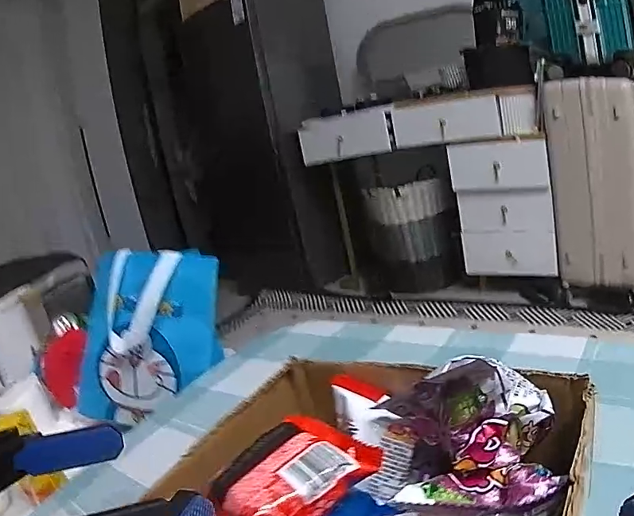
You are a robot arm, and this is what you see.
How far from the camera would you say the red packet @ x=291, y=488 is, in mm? approx. 212 mm
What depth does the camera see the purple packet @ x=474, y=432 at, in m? approx. 0.209 m
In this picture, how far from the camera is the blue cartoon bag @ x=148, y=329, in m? approx. 0.650 m
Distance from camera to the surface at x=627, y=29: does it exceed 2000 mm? no
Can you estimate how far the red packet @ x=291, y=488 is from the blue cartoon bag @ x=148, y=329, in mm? approx. 492 mm
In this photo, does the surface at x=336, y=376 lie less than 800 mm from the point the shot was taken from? yes
